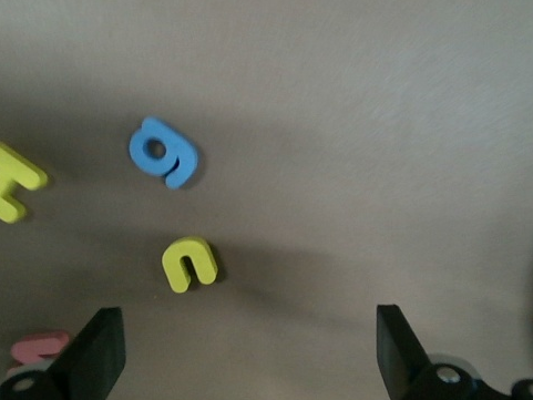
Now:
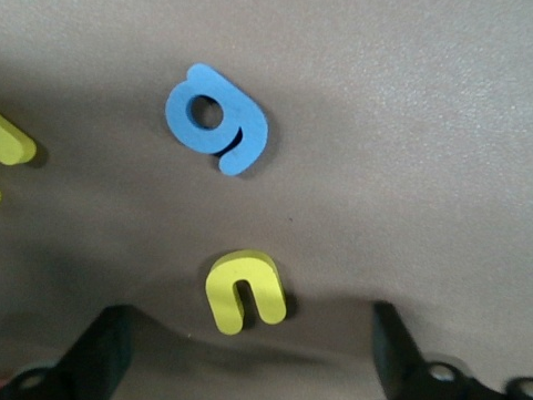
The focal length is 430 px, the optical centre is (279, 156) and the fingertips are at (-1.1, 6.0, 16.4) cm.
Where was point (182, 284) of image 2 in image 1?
[147, 261]
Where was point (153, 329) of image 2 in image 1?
[129, 293]
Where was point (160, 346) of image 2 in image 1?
[134, 304]
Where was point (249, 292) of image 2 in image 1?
[190, 264]
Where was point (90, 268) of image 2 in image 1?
[87, 255]
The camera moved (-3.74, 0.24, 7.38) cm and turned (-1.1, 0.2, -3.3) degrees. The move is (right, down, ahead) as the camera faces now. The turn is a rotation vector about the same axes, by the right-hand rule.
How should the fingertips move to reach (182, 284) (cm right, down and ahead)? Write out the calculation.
In image 1: (147, 261)
Lens distortion: small
Corrected for the turn = (147, 261) rotated by (1.1, -0.2, 3.3) degrees = (140, 245)
Shift in x = 140 - 182 = -42 px
Pixels from centre = 140 - 279 = -139 px
Depth = (focal length * move right - pixels from centre * move ahead) / shift = (430 * (-3.74) - (-139) * 7.38) / (-42) = (-1608.2 - (-1025.82)) / (-42) = -582.38 / (-42) = 13.9 cm
Right of the camera = (x - centre x) * depth / focal length = (182 - 279) * 13.9 / 430 = -3.1 cm
Down from the camera = (y - centre y) * depth / focal length = (284 - 156) * 13.9 / 430 = 4.1 cm
Offset = (right, down, depth) - fingertips = (-3.1, 4.1, 13.9) - (-1.1, 6.0, 16.4) = (-2.0, -1.9, -2.5) cm
Between the fingers? no
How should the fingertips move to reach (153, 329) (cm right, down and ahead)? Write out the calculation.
In image 1: (129, 293)
Lens distortion: small
Corrected for the turn = (129, 293) rotated by (1.1, -0.2, 3.3) degrees = (121, 275)
Shift in y = 275 - 329 = -54 px
Pixels from centre = 275 - 156 = 119 px
Depth = (focal length * move down - pixels from centre * move ahead) / shift = (430 * 0.24 - 119 * 7.38) / (-54) = (103.2 - 878.22) / (-54) = -775.02 / (-54) = 14.4 cm
Right of the camera = (x - centre x) * depth / focal length = (153 - 279) * 14.4 / 430 = -4.2 cm
Down from the camera = (y - centre y) * depth / focal length = (329 - 156) * 14.4 / 430 = 5.8 cm
Offset = (right, down, depth) - fingertips = (-4.2, 5.8, 14.4) - (-1.1, 6.0, 16.4) = (-3.1, -0.2, -2.0) cm
Between the fingers? maybe
